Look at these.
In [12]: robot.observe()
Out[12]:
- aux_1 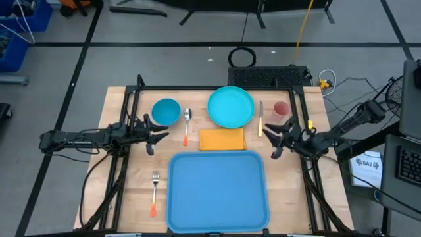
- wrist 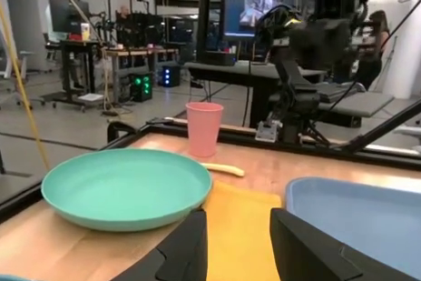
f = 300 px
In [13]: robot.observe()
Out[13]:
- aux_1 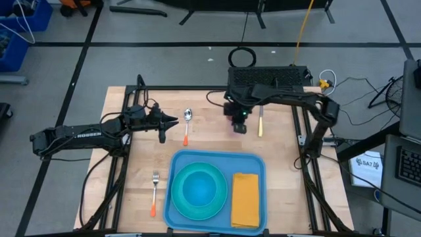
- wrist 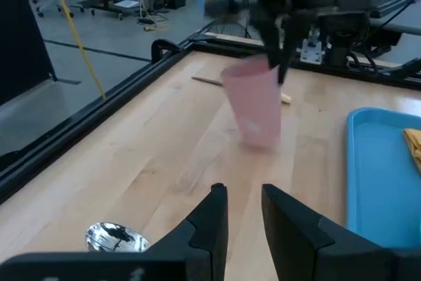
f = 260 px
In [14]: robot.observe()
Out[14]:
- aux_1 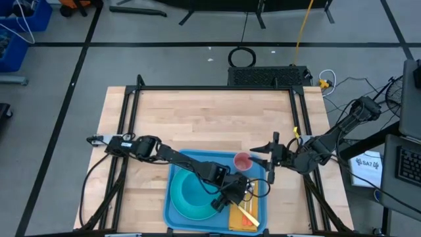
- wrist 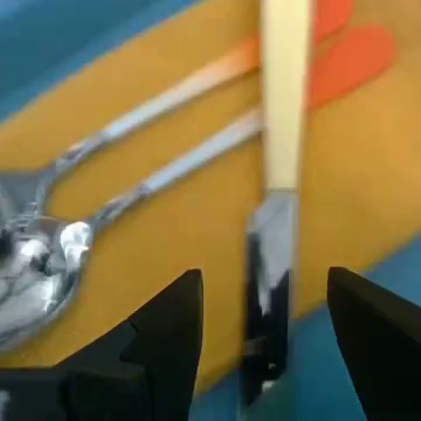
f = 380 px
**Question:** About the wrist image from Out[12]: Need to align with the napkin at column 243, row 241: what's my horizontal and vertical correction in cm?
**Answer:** 3.2 centimeters to the right, 15.5 centimeters down

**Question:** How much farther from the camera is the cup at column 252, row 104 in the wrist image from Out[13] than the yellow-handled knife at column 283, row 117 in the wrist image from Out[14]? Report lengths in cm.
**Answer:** 19.5 centimeters

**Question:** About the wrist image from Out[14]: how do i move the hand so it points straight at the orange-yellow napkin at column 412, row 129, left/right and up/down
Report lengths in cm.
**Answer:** 5.5 centimeters to the right, 3.8 centimeters up

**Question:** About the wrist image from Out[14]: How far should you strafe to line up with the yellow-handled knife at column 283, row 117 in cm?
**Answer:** 0.8 centimeters to the right

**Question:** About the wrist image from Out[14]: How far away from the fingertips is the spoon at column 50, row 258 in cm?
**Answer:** 7.0 centimeters

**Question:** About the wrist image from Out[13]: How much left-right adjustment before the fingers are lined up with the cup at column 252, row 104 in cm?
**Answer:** 3.0 centimeters to the right

